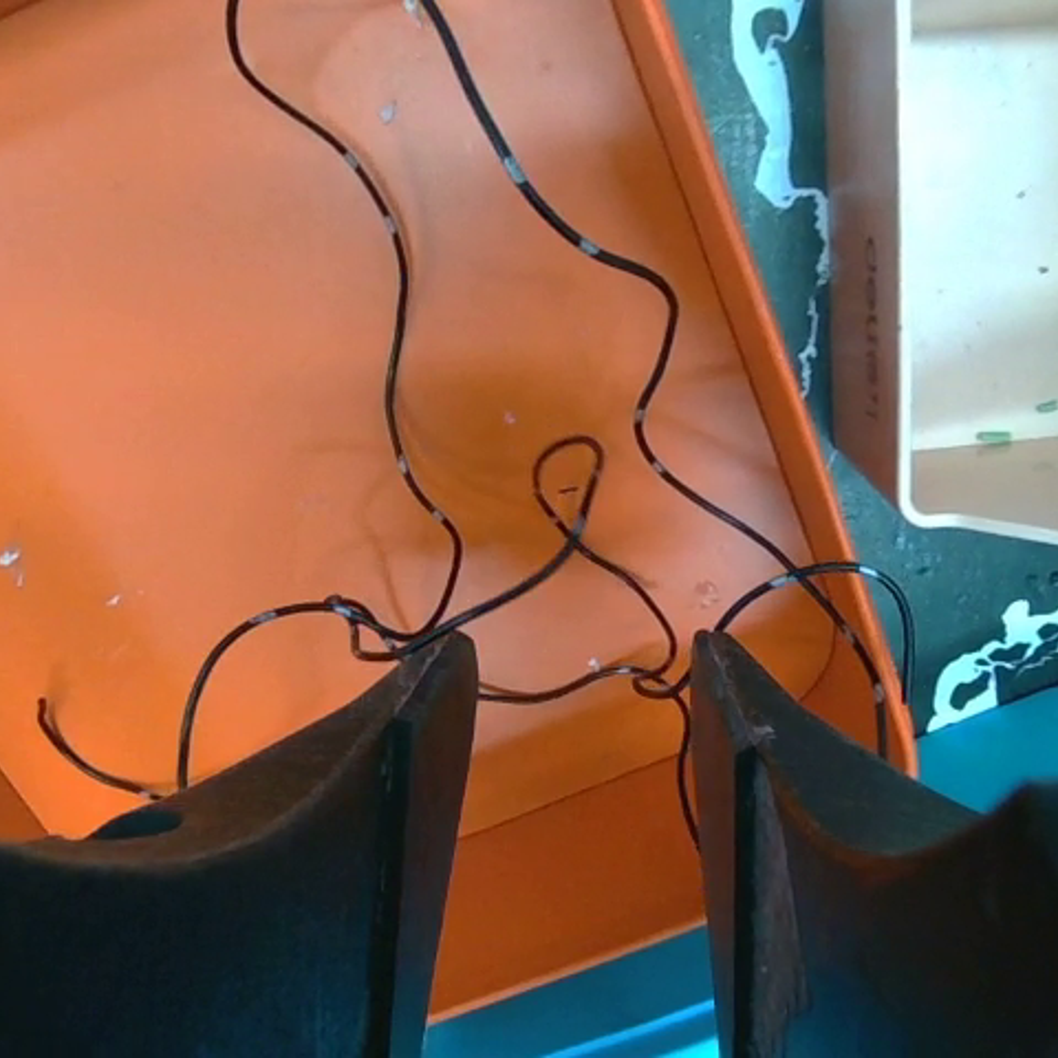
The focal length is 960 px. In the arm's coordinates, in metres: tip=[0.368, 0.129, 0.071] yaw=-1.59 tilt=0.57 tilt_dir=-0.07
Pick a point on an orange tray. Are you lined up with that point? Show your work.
Orange tray: pixel (25, 331)
Where the gripper would land: (578, 546)
Offset right in the picture ≈ -0.104 m
Offset up in the picture ≈ 0.046 m
Picture right, in the arm's axes = (cos(yaw), sin(yaw)) = (cos(-1.59), sin(-1.59)) = (-0.019, -1.000)
Picture up, in the arm's axes = (-sin(yaw), cos(yaw)) = (1.000, -0.019)
Move = offset right * picture right + offset up * picture up = -0.104 * (-0.019, -1.000) + 0.046 * (1.000, -0.019) = (0.048, 0.103) m
Target = tip + move = (0.368, 0.129) + (0.048, 0.103) = (0.416, 0.232) m
Distance to move = sqrt(0.048^2 + 0.103^2) = 0.114 m
Lined up (within 0.02 m)? 0.114 >= 0.02, so no
